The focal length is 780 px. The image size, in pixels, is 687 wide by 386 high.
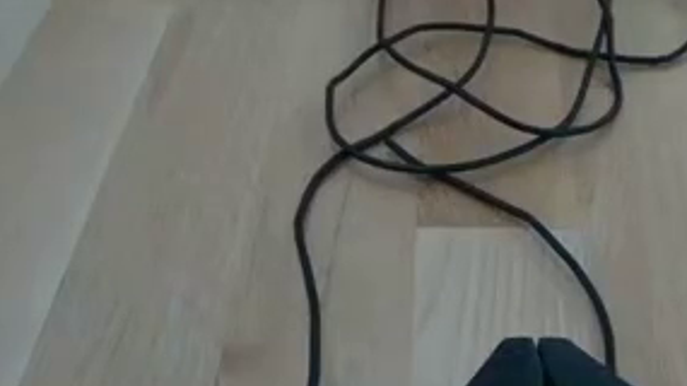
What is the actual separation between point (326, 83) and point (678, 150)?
108mm

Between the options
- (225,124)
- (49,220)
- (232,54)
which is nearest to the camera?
(49,220)

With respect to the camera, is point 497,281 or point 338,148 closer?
point 497,281

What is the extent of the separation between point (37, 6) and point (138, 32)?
1.60 inches

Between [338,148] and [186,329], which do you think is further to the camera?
[338,148]

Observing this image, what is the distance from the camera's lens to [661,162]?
8.39 inches

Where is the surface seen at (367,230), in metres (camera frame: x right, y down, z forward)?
(0.007, 0.010, 0.205)

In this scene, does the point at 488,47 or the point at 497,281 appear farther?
the point at 488,47

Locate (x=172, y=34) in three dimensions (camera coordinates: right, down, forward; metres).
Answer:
(-0.054, -0.051, 0.269)

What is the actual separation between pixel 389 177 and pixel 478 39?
0.069 metres

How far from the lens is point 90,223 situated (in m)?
0.214

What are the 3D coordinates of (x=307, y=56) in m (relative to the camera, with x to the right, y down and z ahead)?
(-0.010, -0.043, 0.257)

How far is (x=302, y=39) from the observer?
0.863ft

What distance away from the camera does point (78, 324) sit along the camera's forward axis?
0.631ft

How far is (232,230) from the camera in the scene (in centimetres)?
20.8

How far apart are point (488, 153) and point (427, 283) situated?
0.162ft

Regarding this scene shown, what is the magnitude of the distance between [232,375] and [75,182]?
0.260ft

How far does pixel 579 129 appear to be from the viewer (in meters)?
0.224

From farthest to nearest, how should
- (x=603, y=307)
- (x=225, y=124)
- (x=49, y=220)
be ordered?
(x=225, y=124)
(x=49, y=220)
(x=603, y=307)

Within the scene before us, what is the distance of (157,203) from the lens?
0.713ft

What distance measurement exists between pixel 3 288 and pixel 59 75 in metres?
0.082

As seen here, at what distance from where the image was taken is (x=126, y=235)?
21.0cm

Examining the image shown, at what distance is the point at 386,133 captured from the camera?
22.9cm
